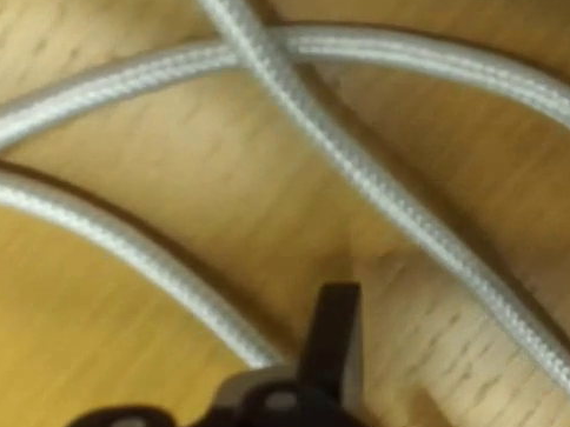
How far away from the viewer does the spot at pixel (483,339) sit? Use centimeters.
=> around 16.7 centimeters
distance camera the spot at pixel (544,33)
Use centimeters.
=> around 15.1 centimeters
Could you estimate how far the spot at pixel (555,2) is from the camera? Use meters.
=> around 0.149 meters
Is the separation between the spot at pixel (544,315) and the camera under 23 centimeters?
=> yes
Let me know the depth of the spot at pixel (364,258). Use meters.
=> around 0.164 meters
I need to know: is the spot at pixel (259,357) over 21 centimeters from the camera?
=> no
